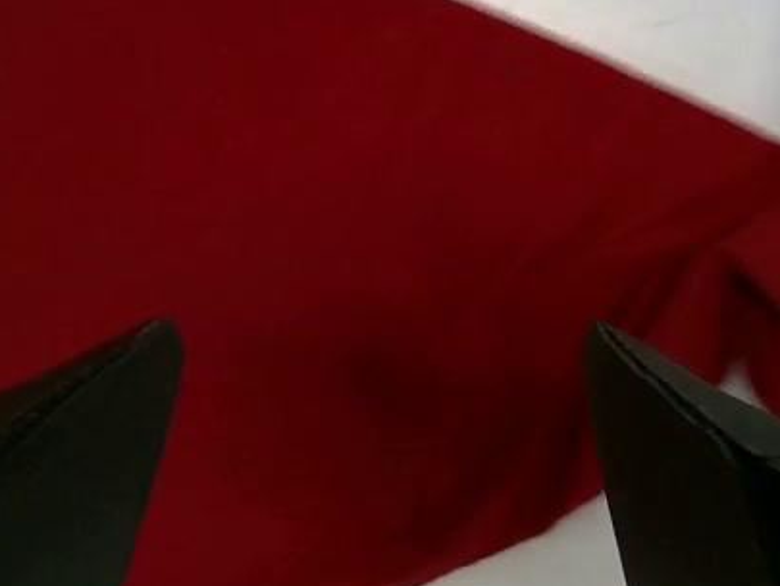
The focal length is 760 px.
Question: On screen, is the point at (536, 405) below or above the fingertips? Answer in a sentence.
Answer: The point at (536, 405) appears below the fingertips in the photo.

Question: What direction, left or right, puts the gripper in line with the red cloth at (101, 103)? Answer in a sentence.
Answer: Horizontally, the red cloth at (101, 103) is offset from the gripper to the left.

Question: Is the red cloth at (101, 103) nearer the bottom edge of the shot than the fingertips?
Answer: No.

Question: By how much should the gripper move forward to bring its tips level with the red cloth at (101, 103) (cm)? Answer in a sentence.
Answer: For the fingertips to be even with the red cloth at (101, 103), the arm must advance 12.2 cm.

